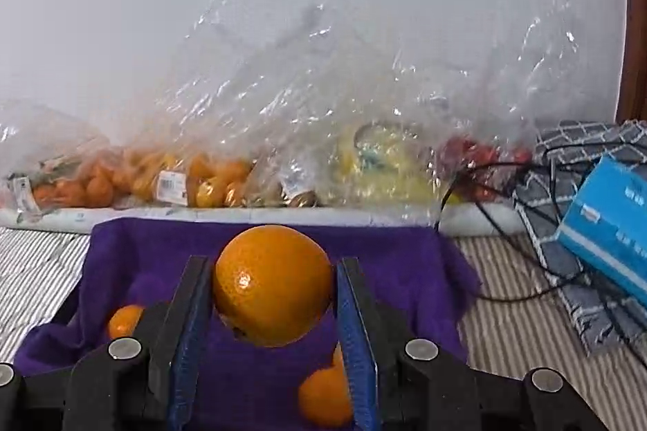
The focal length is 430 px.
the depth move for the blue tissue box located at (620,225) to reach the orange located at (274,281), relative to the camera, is closer
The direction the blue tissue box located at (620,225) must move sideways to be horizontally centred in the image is left.
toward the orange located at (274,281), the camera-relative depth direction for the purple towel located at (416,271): closer
